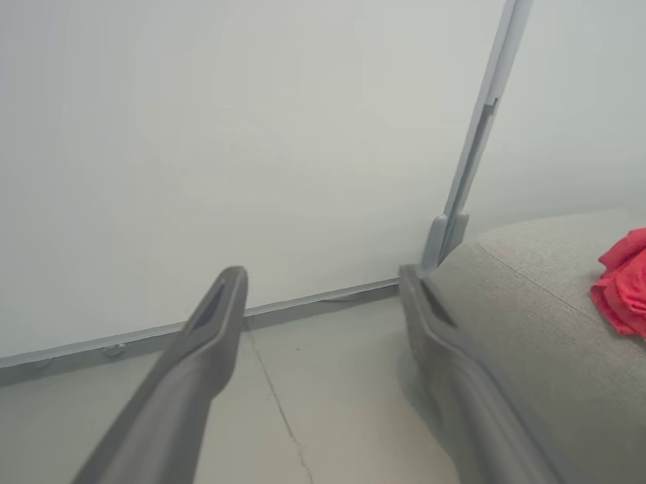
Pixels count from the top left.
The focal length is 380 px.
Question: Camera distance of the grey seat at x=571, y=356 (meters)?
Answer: 0.420 meters

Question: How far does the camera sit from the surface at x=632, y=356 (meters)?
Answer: 0.378 meters

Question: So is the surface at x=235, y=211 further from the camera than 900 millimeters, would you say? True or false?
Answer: False

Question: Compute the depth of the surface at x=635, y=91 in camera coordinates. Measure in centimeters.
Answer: 99.4 centimeters

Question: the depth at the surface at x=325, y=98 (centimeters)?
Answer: 62.8 centimeters

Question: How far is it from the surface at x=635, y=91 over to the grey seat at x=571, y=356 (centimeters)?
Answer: 97.7 centimeters

